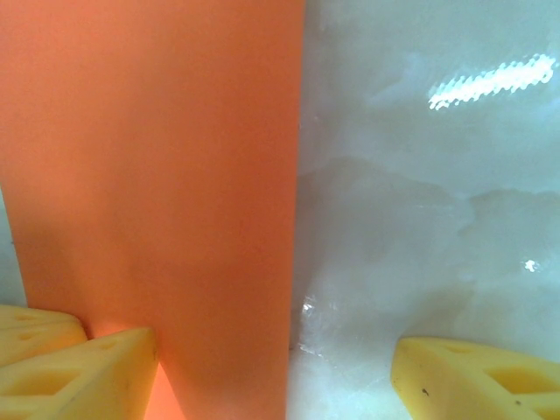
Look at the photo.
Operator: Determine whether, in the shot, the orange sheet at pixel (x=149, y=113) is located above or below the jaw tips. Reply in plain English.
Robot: The orange sheet at pixel (x=149, y=113) appears above the jaw tips in the shot.
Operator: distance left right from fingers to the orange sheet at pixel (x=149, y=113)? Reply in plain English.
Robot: Approximately 28mm left.
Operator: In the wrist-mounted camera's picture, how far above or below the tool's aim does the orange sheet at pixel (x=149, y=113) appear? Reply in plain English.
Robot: Go 60mm up.
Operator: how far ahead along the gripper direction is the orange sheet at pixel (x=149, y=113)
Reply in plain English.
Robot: Close to 6mm.
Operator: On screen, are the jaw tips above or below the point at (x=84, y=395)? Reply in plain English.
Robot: In the 2D image, the jaw tips are above the point at (x=84, y=395).
